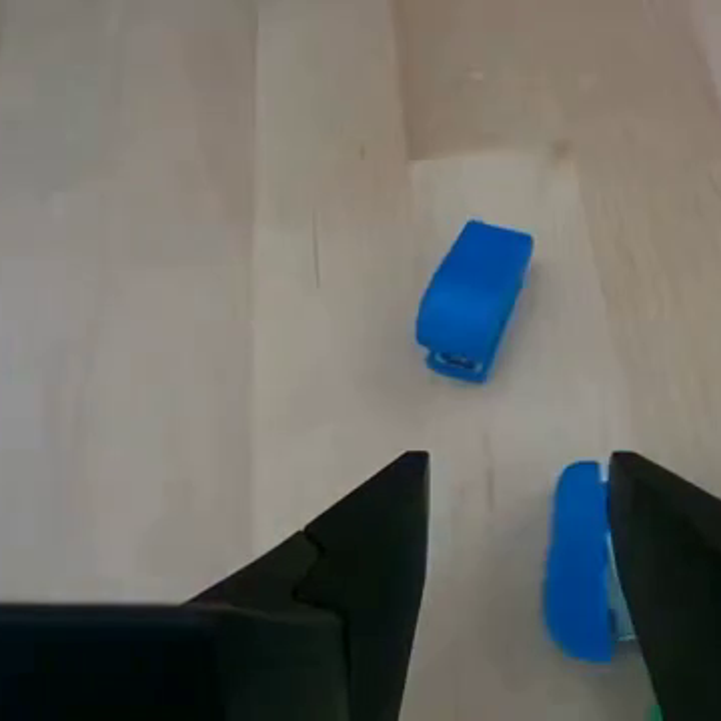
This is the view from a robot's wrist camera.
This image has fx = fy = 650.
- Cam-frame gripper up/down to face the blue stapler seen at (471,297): up
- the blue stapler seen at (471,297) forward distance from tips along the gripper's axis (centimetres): 4.7
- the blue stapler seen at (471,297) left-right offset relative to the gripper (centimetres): left by 0.7
